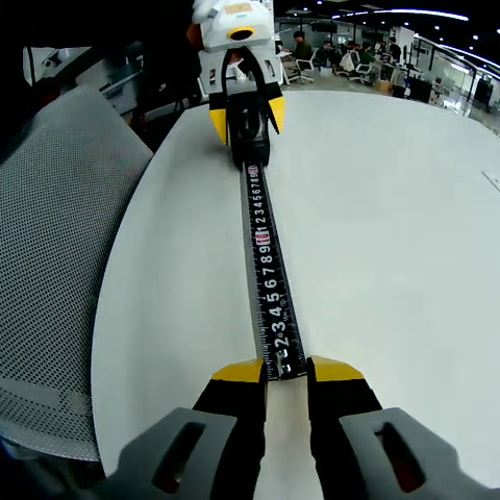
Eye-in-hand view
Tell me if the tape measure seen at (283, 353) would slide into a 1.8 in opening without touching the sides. yes
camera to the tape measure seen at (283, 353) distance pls The range from the camera to the tape measure seen at (283, 353) is 11.5 cm.
